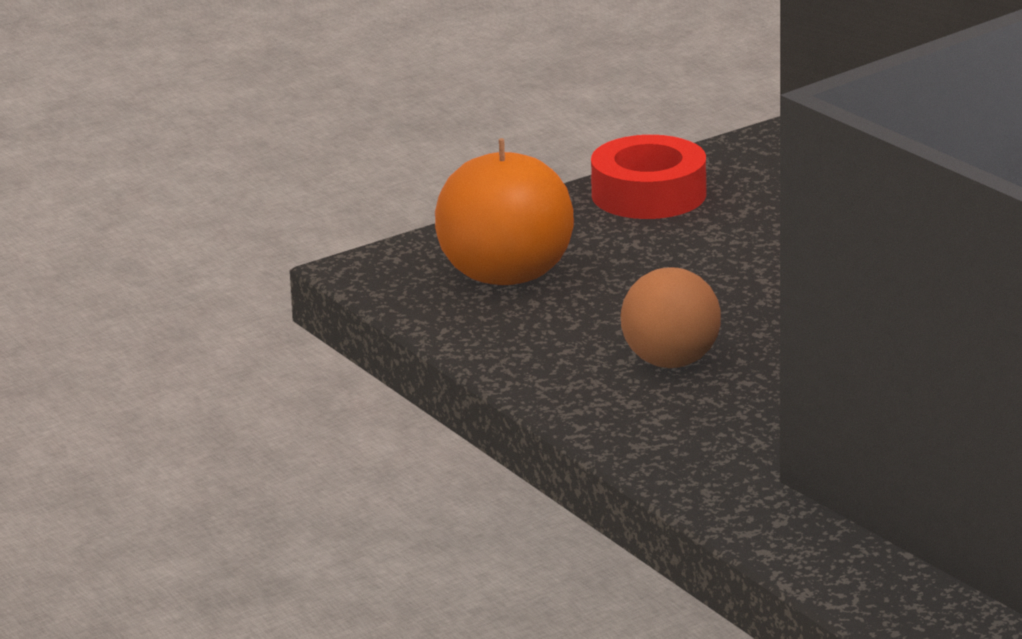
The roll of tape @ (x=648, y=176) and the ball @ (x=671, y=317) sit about 0.6 ft from each other.
